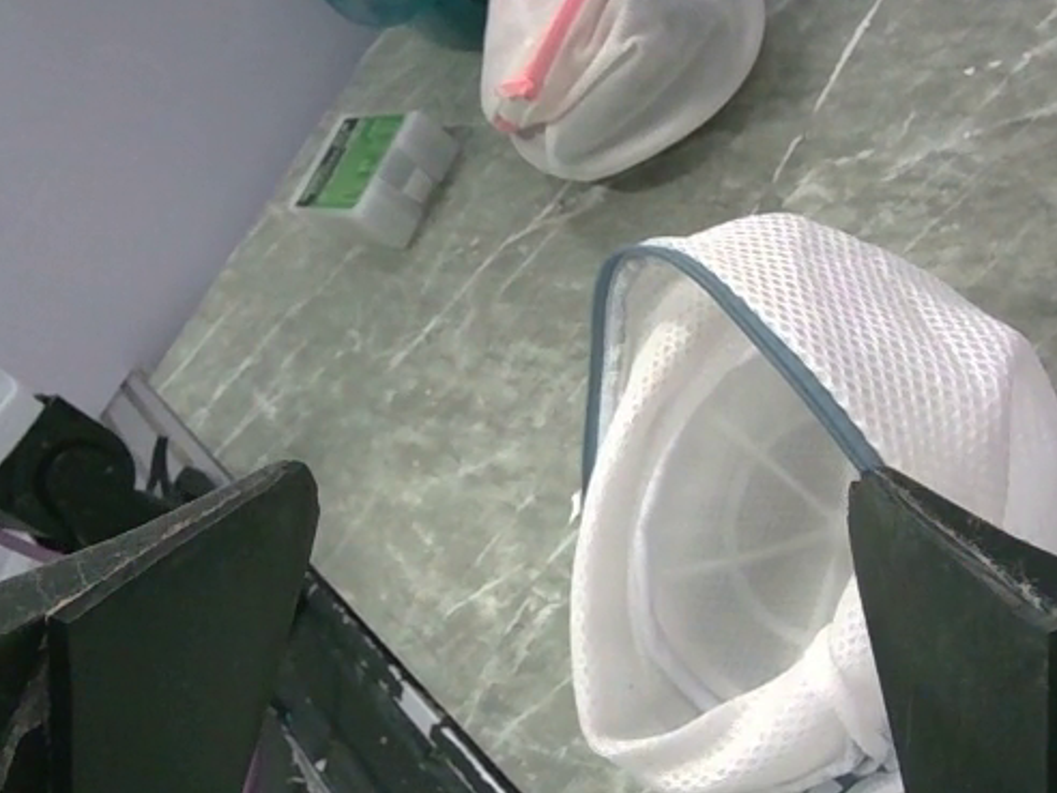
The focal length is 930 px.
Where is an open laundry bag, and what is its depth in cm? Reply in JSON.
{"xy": [894, 372], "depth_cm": 24.8}
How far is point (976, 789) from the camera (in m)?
0.098
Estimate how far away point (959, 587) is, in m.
0.101
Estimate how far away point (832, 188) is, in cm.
42.3
